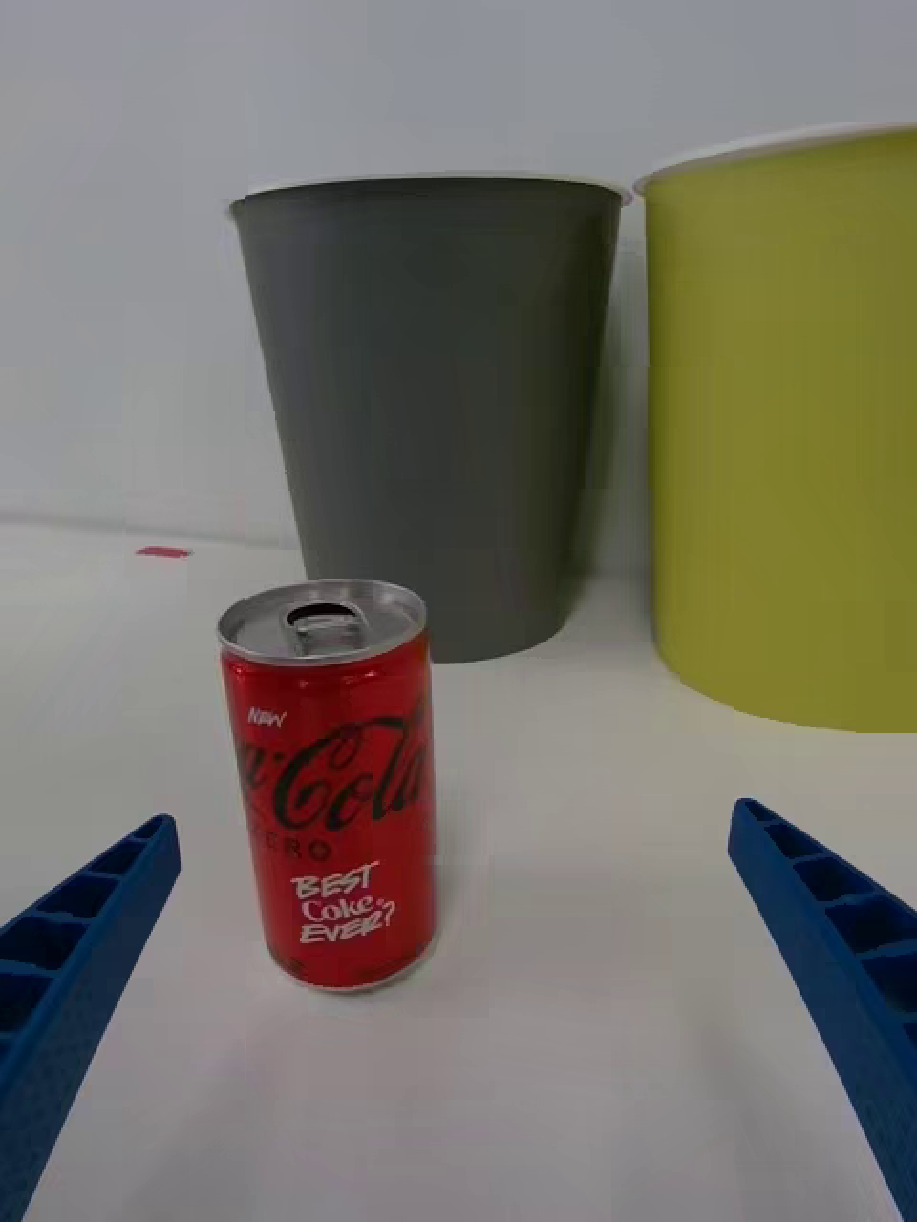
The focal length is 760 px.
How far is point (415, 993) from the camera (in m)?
0.205
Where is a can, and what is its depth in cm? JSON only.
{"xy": [327, 781], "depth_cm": 17.6}
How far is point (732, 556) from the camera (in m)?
0.322
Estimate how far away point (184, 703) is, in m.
0.367
